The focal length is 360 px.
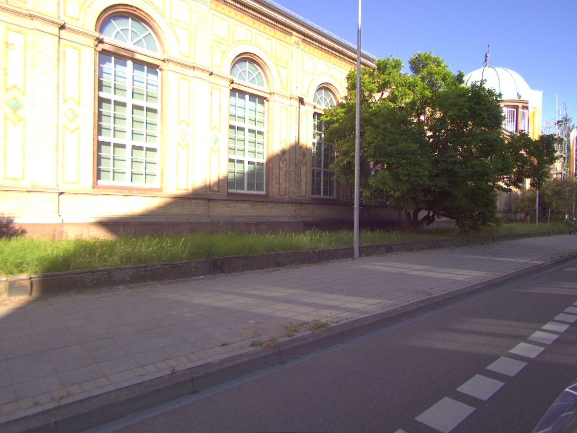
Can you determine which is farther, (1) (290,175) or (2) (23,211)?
(1) (290,175)

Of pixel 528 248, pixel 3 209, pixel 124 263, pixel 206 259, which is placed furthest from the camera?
pixel 528 248

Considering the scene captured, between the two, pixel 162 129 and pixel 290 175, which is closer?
pixel 162 129

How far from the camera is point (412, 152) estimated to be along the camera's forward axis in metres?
12.6

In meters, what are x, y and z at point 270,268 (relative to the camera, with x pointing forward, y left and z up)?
(8.25, 0.41, -1.14)

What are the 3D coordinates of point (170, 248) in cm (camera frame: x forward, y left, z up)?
(723, 238, -62)

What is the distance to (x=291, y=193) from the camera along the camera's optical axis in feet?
55.0

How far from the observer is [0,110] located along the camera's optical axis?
9628 millimetres

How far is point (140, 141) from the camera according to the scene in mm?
12448

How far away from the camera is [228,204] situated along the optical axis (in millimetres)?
14490

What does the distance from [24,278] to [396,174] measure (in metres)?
11.8

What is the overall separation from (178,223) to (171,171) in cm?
182

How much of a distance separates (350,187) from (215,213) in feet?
28.5

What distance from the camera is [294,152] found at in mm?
16794

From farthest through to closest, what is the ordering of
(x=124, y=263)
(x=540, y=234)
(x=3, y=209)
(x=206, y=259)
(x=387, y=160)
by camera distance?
(x=540, y=234) > (x=387, y=160) > (x=3, y=209) > (x=206, y=259) > (x=124, y=263)

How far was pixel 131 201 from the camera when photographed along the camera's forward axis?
11.9m

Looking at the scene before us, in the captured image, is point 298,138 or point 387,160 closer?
point 387,160

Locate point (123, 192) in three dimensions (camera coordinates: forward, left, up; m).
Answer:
(11.68, 5.37, 0.77)

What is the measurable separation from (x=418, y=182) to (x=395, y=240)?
2224mm

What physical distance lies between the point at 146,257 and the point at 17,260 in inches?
77.2

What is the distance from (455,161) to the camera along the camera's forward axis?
13337 mm

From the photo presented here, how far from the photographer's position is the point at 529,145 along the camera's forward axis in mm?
16153

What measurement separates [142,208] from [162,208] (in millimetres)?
668
